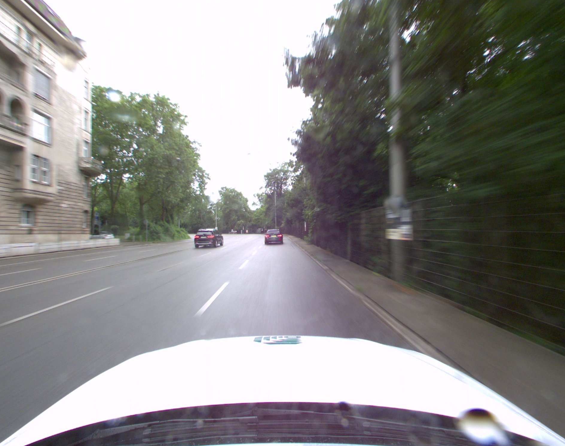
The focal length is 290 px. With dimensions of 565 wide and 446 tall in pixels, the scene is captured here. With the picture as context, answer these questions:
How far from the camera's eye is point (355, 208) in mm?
11836

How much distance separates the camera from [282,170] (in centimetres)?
7777

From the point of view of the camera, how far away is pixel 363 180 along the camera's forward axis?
11.4 meters

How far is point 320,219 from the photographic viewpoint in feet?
51.0

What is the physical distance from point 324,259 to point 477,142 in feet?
28.6

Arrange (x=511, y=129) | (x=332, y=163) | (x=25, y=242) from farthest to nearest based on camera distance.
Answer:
(x=25, y=242) → (x=332, y=163) → (x=511, y=129)

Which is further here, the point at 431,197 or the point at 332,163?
the point at 332,163

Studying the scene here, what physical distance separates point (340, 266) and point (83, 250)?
78.0 feet

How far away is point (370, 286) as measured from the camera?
6723 mm

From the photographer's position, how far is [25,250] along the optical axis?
740 inches

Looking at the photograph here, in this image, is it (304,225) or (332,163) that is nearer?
(332,163)

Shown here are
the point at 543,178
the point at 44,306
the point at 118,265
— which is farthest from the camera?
the point at 118,265

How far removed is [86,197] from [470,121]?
34.2 metres

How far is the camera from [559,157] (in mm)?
3120

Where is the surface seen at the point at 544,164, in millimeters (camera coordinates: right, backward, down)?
(2938, -3355, -642)

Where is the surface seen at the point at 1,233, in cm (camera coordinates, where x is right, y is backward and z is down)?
(-1982, -1981, 70)

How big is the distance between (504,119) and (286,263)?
9522 mm

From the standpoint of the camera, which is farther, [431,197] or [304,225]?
[304,225]

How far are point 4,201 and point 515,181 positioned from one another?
28013mm

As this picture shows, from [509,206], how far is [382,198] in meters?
5.24

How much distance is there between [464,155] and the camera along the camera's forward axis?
14.2ft

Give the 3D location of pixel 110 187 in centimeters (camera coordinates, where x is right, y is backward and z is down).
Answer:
(-2883, -4791, -590)

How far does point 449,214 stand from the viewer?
19.2 feet
